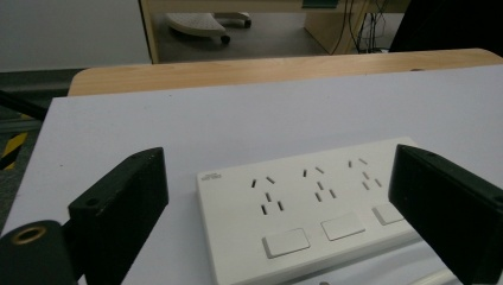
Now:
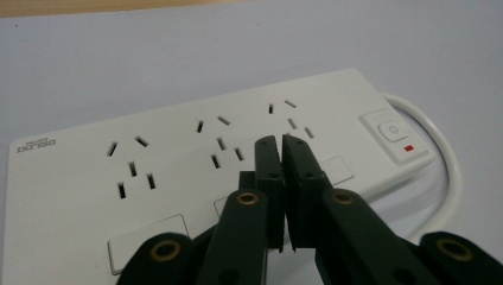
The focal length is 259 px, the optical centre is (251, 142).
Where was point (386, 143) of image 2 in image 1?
hidden
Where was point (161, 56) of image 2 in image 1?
[263, 119]
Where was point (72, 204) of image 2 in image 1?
[238, 215]
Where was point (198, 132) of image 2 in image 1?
[304, 177]
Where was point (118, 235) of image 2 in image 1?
[268, 235]
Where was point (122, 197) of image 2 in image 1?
[265, 214]
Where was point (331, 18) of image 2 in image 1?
[385, 92]
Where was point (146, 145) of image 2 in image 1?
[273, 183]
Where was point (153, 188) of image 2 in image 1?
[282, 210]
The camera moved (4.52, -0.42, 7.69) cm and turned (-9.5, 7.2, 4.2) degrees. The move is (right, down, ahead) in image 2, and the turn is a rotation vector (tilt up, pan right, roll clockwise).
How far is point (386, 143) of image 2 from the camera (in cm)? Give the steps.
Same point in image 1: hidden, so can't triangulate
Depth: about 15.1 cm
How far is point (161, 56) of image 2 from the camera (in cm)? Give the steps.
Same point in image 1: (263, 119)
Lens distortion: small
Corrected for the turn = (263, 119) rotated by (9.5, -7.2, -4.2) degrees = (227, 75)
Parallax in x = 227 - 161 = 66 px
Pixels from centre = 227 - 251 = -24 px
Depth = (focal length * move right - pixels from centre * move ahead) / parallax = (259 * 4.52 - (-24) * 7.69) / 66 = (1170.68 - (-184.56)) / 66 = 1355.24 / 66 = 20.5 cm
